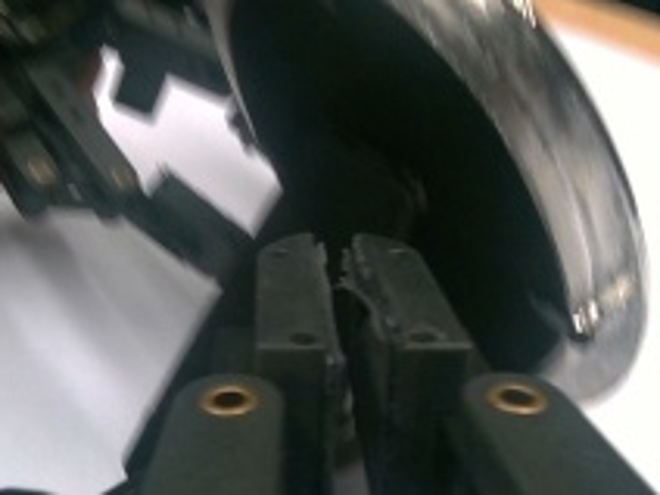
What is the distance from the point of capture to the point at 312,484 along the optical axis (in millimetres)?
80

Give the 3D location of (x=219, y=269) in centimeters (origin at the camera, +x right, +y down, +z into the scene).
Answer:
(-3.3, 0.6, 20.0)

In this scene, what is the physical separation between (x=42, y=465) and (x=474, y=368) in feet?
0.592

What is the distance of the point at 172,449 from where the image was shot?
6.0 cm

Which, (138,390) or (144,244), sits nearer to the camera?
(138,390)

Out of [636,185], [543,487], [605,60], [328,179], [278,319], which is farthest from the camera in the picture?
[605,60]

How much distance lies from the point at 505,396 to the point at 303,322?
0.95 inches

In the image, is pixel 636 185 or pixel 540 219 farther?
pixel 636 185

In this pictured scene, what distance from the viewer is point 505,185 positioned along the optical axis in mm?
134

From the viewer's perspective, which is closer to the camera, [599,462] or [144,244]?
[599,462]

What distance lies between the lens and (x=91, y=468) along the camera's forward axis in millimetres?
209

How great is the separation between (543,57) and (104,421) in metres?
0.177

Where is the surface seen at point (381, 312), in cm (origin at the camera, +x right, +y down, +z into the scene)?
(0.6, 0.8, 8.4)

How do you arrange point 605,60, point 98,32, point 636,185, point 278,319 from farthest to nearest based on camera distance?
point 605,60 > point 636,185 > point 98,32 > point 278,319

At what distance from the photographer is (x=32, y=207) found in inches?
7.37

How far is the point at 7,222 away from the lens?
296 mm

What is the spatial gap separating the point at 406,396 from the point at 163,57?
184mm

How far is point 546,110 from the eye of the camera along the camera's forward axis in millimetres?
125

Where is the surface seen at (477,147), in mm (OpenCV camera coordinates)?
(28, -19, 133)

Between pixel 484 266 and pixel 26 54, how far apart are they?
0.141 meters

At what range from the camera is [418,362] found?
0.246 feet

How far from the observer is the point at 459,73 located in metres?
0.125
